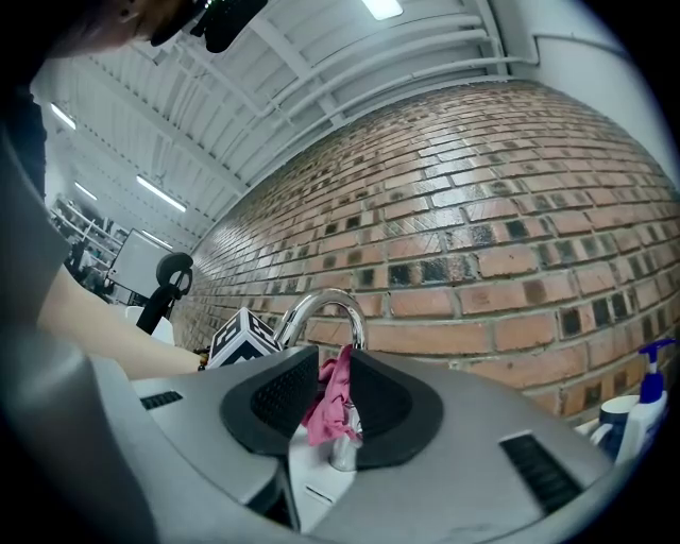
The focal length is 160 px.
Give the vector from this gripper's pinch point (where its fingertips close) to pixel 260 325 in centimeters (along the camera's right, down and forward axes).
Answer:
(-9.2, 2.1, 8.7)

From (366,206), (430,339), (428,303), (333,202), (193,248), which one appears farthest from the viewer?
(193,248)

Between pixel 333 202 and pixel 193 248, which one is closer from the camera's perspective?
pixel 333 202

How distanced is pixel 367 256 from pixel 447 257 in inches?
6.94

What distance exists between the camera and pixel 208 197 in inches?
87.64

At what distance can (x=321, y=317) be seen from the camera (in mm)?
371

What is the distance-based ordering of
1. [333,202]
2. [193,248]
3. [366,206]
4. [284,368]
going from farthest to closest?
1. [193,248]
2. [333,202]
3. [366,206]
4. [284,368]

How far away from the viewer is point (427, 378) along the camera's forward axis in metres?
0.061

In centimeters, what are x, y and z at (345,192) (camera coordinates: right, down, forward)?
(3.6, -27.8, 54.5)

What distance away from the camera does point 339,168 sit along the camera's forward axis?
0.668m

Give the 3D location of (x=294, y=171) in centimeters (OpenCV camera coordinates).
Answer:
(-29.1, -69.9, 102.1)

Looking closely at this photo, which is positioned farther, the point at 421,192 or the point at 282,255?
the point at 282,255

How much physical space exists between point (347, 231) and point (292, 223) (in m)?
0.308

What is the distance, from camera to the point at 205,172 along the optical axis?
1.807m

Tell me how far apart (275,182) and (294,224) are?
0.816 meters

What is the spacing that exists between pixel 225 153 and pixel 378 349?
2654 mm

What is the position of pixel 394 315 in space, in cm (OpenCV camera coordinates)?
(11.1, 8.6, 28.5)

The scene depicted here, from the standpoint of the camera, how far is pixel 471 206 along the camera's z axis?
279 millimetres

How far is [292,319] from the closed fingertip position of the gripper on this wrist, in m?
0.054

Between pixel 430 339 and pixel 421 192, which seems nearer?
pixel 430 339

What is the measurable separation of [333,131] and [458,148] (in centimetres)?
114.2

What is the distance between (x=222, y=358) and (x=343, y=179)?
0.675 meters

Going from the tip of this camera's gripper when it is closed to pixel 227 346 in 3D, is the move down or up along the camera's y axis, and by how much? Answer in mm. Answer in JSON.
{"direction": "down", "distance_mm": 25}

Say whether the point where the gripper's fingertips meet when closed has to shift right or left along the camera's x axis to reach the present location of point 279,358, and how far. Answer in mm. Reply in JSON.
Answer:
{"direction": "left", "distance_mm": 26}

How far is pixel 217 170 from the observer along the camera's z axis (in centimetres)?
169.0

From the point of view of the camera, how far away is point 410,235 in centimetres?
33.6

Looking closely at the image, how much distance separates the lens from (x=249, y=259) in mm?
744
